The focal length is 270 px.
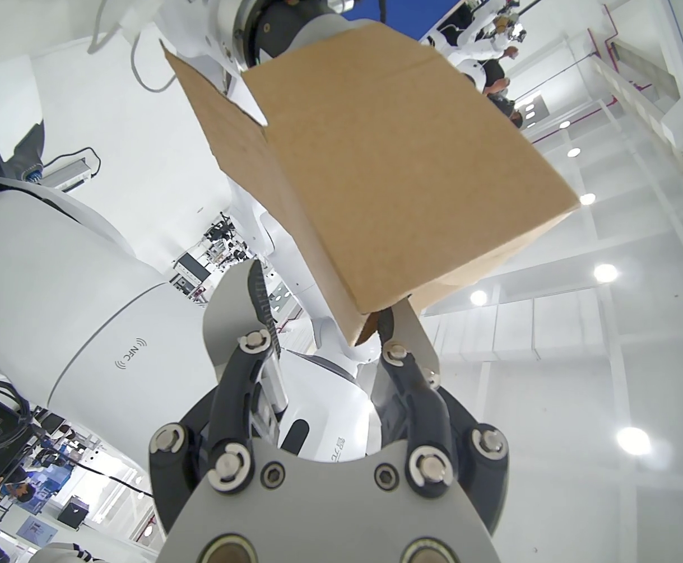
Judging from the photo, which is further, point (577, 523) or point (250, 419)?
point (577, 523)

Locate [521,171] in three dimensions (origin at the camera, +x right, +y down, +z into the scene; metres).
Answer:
(0.059, -0.036, 0.088)

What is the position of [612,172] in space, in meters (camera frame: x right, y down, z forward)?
(4.945, -1.999, 4.765)

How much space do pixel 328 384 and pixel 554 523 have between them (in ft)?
13.207

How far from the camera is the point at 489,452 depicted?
0.220 feet

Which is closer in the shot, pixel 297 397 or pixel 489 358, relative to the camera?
pixel 297 397

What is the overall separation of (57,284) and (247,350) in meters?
0.331

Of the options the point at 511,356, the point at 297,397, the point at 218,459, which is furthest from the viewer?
the point at 511,356

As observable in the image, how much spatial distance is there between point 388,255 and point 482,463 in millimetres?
59

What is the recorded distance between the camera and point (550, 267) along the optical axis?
14.997ft

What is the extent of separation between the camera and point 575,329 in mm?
3961

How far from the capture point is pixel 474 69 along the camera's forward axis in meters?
1.785

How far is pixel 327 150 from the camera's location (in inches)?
3.63

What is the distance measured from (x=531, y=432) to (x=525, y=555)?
140.7 centimetres

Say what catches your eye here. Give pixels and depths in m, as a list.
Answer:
- grey plate [326,525]: 0.050 m

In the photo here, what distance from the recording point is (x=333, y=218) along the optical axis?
8.5cm

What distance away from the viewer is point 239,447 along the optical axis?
6.0cm

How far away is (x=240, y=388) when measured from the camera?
0.242 feet
